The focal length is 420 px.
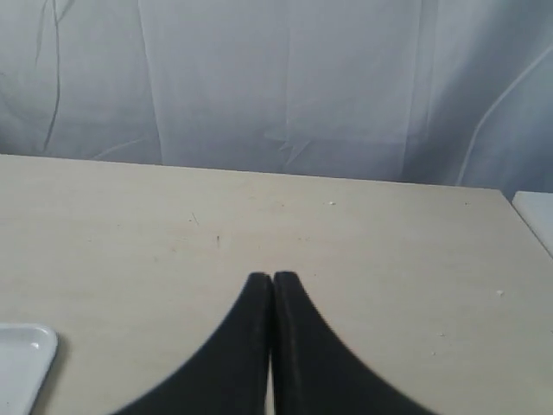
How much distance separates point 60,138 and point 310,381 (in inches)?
35.26

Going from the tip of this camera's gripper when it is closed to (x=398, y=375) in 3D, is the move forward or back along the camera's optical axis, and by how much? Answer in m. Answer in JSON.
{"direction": "forward", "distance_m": 0.288}

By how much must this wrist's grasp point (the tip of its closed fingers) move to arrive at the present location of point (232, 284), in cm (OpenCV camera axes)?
(-5.0, 7.8, 37.3)

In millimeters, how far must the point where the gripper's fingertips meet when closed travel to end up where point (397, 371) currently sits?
346

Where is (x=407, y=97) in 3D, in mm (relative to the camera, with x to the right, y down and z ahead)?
(227, -159, 736)

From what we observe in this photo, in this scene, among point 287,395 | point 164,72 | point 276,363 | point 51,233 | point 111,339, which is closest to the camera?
point 287,395

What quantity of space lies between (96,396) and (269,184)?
1.295ft

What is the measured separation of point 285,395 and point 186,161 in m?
0.80

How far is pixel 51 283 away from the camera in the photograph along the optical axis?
47.8cm

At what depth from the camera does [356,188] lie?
0.70 metres

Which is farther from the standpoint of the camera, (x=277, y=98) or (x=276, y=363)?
(x=277, y=98)

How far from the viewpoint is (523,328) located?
18.47 inches

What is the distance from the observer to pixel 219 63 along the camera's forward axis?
728 mm

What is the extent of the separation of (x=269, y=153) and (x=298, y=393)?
29.87 inches

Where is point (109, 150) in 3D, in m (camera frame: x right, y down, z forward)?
(-0.328, -0.077, 0.847)

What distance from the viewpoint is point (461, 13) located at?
2.152 feet

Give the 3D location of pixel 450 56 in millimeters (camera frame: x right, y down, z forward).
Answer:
(283, -215, 694)

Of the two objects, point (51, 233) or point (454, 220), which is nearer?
point (51, 233)

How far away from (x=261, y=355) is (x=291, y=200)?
1.895 ft

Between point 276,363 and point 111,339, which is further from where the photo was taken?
point 111,339

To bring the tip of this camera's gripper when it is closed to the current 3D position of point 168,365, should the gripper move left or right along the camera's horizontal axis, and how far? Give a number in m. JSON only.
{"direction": "left", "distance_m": 0.100}

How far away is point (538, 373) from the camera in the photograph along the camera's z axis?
421mm

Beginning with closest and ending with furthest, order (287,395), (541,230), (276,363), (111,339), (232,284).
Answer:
(287,395), (276,363), (111,339), (232,284), (541,230)

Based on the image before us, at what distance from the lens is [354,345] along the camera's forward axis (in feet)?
1.43

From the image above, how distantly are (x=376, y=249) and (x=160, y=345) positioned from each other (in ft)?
0.97

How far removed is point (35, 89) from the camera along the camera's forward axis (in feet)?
2.59

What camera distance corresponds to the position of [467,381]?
1.341 ft
